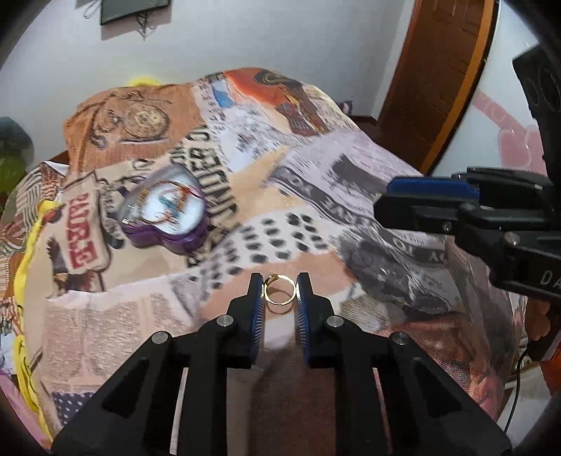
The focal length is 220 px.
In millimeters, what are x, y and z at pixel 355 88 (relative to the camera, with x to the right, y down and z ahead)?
(676, -1250, 1590)

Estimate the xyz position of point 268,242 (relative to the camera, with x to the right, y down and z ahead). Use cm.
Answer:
(-1.0, 1.3, 16.7)

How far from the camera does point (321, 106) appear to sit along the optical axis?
535 mm

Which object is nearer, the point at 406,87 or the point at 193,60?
the point at 193,60

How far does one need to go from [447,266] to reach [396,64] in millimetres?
2168

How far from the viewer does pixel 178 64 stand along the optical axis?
2.919ft

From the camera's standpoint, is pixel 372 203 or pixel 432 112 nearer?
pixel 372 203

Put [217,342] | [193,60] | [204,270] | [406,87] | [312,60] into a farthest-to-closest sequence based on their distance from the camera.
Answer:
1. [406,87]
2. [312,60]
3. [193,60]
4. [204,270]
5. [217,342]

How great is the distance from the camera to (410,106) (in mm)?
1445

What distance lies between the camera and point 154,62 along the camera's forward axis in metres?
0.80

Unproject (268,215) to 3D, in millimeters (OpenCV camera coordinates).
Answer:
(-11, -9, 186)

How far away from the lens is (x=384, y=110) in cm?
175.5

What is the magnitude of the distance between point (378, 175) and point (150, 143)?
0.46 m

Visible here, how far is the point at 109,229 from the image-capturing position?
194 millimetres

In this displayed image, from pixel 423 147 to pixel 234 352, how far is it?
2020 mm

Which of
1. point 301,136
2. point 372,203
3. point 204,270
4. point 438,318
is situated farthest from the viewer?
point 301,136

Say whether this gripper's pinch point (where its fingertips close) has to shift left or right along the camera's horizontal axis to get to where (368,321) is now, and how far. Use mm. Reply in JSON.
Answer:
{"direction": "right", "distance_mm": 60}

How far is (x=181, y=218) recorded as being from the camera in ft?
0.64

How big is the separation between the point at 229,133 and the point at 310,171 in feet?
0.57

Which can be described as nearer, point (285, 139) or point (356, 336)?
point (356, 336)

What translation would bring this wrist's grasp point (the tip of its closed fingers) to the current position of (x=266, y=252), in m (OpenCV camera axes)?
(-0.011, -0.015, 0.032)

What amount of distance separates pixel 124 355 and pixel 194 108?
60.1 cm

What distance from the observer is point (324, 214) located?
20.1cm

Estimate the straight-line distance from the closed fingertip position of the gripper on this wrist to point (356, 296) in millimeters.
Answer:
58

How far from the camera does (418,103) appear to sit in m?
1.36

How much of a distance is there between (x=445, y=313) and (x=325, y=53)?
1764mm

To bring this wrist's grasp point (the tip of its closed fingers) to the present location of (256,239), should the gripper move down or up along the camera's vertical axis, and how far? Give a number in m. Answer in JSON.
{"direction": "up", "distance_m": 0.025}
